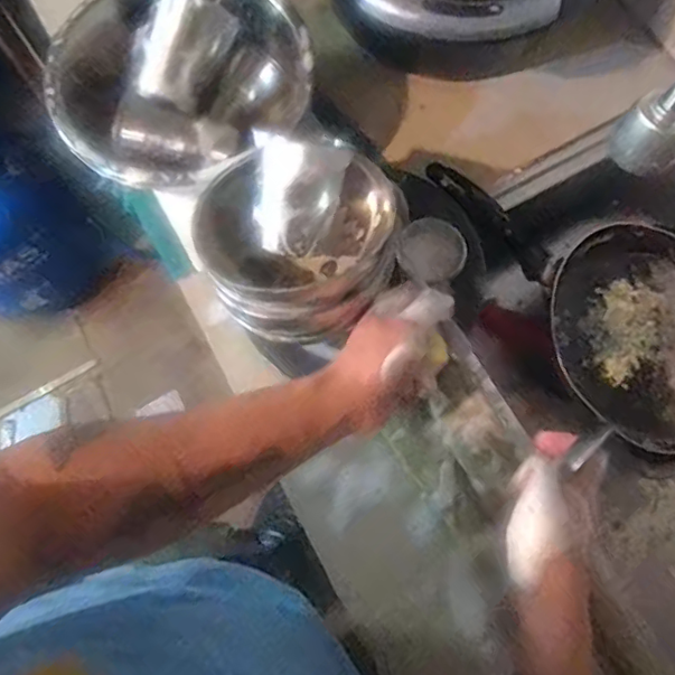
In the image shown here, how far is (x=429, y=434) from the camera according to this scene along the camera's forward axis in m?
0.560

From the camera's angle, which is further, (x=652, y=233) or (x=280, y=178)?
(x=652, y=233)

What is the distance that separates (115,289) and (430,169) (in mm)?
1083

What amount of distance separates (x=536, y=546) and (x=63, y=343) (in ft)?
4.518

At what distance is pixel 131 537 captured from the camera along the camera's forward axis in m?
0.394

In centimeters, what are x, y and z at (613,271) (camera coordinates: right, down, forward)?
(32.6, -7.8, 71.7)

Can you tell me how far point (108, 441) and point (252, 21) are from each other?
0.439 meters

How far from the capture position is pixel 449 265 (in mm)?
589

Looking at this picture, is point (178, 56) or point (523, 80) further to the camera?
point (523, 80)

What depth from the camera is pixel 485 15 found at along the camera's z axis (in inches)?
20.20

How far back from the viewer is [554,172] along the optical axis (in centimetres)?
65.1

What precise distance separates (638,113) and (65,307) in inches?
53.79

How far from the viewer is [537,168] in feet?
2.134

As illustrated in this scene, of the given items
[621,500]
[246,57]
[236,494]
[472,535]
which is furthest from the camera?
[621,500]

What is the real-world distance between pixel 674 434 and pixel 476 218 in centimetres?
32.2

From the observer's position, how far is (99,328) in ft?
5.034

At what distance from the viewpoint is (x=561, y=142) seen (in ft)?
2.125

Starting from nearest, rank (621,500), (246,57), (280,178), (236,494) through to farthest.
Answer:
(236,494)
(280,178)
(246,57)
(621,500)

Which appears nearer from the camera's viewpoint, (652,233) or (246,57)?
(246,57)

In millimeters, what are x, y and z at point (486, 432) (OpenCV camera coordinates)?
(132, 84, 552)

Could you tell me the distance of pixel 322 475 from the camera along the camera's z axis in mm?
567

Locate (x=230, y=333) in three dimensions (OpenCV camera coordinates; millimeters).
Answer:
(-102, -5, 622)

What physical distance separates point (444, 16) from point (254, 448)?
390 mm
